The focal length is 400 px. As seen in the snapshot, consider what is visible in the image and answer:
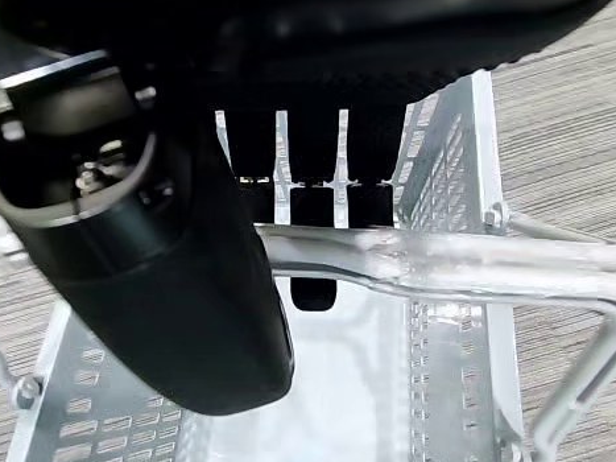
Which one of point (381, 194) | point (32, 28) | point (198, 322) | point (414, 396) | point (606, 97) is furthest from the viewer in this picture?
point (606, 97)

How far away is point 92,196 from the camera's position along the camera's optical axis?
0.052 metres

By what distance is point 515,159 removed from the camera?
0.741 metres

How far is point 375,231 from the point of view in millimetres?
102

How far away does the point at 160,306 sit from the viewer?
6.4cm

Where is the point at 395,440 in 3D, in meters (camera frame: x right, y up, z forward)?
(0.092, -0.224, 0.436)

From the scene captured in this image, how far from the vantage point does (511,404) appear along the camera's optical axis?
204mm

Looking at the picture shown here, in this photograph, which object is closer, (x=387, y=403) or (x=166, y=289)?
(x=166, y=289)

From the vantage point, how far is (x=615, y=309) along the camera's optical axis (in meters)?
0.105

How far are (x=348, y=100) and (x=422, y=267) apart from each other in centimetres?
4.2

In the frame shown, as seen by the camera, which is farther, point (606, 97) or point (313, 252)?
point (606, 97)

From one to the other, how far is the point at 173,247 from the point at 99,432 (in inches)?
9.63

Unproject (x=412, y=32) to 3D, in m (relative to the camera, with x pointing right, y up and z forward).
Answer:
(0.013, 0.025, 0.051)

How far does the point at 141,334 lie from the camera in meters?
0.067

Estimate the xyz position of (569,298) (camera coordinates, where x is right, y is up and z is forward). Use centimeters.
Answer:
(6.3, -1.6, 10.2)

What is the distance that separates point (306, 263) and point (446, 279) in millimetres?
33

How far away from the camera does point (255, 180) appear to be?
13.2 cm

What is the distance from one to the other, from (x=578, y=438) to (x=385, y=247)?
0.605m

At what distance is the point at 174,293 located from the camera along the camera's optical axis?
6.4 centimetres

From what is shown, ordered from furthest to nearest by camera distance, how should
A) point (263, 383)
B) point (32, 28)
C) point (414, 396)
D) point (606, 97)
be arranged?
1. point (606, 97)
2. point (414, 396)
3. point (263, 383)
4. point (32, 28)

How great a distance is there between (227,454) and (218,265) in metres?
0.446
